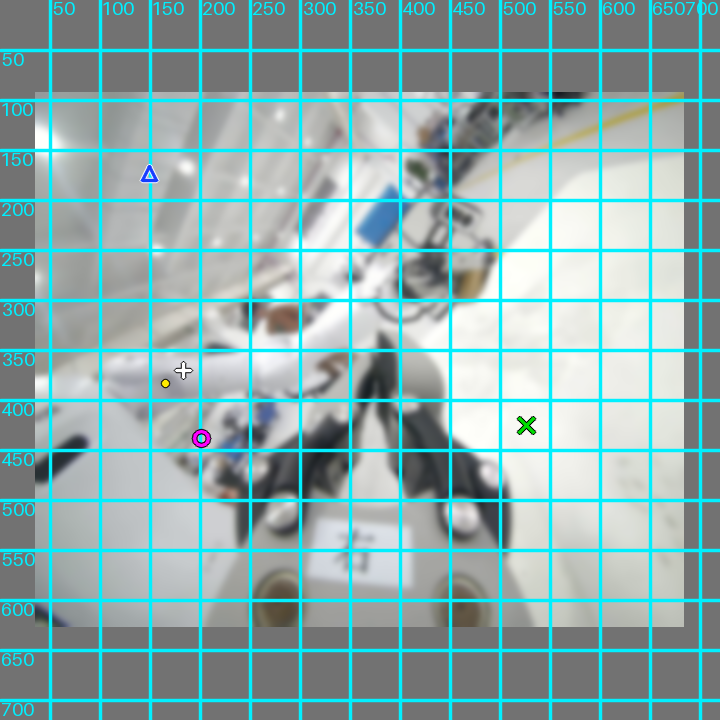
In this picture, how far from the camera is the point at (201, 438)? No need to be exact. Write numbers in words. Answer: Four hundred forty-four centimetres.
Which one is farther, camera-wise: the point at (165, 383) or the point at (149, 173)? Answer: The point at (149, 173).
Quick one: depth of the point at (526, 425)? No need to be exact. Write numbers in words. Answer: Twenty-eight centimetres.
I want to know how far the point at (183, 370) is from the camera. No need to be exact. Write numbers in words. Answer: Forty-six centimetres.
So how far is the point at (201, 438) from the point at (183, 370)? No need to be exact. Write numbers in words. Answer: Five hundred fifteen centimetres.
